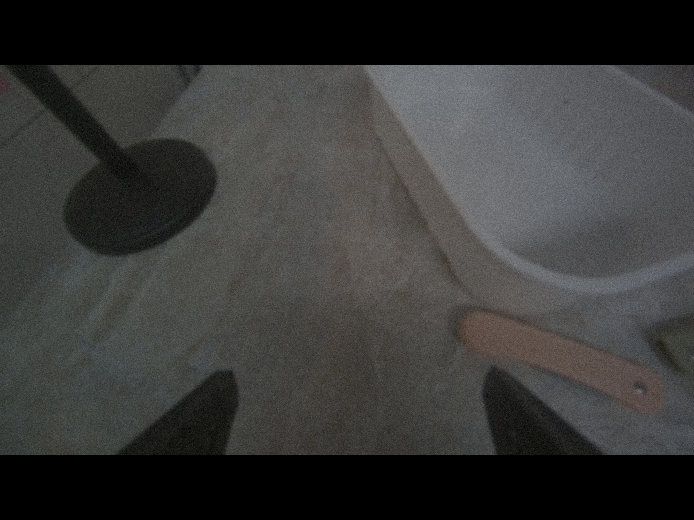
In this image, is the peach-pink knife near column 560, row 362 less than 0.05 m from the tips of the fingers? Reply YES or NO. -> NO.
